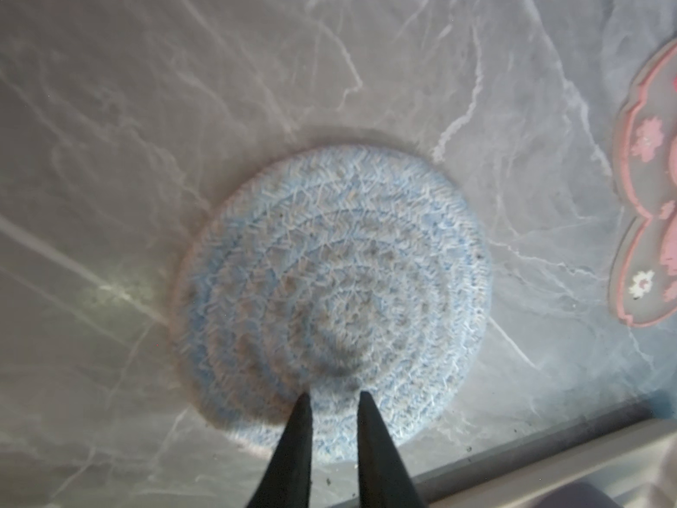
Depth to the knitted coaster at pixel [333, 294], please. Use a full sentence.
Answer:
From the lens, the knitted coaster at pixel [333, 294] is about 3.5 inches away.
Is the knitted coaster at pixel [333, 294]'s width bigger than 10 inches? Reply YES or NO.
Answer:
NO
